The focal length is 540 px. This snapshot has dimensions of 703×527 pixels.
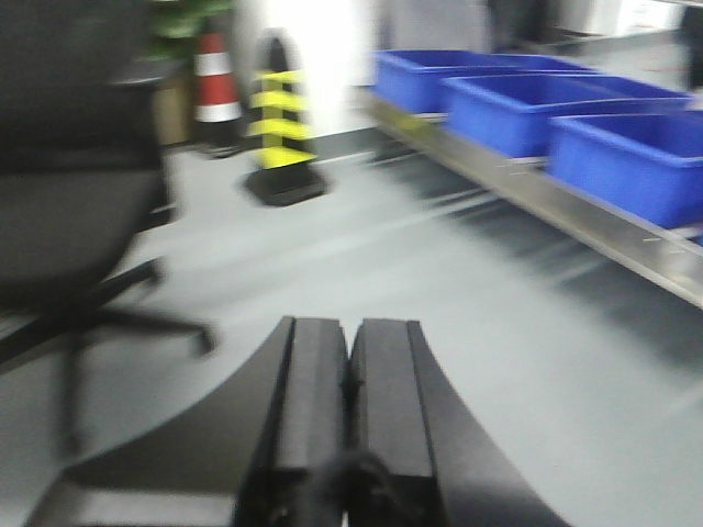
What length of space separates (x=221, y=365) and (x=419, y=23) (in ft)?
5.25

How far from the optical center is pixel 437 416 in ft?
0.30

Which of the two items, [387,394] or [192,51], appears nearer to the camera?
[387,394]

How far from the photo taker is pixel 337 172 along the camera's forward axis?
7.889ft

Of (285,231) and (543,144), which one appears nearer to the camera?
(543,144)

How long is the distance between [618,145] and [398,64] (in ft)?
2.81

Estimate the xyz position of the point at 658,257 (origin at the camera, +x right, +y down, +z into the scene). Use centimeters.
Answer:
(67.6, 4.0, 116.2)

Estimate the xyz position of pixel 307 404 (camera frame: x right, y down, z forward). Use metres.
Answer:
(-0.006, 0.029, 0.097)

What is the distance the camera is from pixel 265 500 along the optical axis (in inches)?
3.16

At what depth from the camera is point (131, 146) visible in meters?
1.27

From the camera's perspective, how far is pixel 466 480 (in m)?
0.08

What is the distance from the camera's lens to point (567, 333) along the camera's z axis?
146.6cm

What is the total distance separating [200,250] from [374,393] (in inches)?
71.16

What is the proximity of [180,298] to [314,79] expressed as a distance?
1.08 meters

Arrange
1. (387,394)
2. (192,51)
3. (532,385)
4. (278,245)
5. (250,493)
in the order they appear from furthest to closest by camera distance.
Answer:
(192,51), (278,245), (532,385), (387,394), (250,493)

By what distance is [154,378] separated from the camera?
1337mm

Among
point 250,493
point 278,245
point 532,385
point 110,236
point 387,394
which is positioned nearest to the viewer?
point 250,493

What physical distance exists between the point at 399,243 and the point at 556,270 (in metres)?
0.51

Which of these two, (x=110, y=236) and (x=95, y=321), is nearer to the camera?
(x=110, y=236)

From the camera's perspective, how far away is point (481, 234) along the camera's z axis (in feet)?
6.28

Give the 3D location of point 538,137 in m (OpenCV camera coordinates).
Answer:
(0.542, -0.275, 1.486)

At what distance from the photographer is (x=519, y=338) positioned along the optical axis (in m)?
1.45

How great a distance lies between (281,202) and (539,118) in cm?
97.9
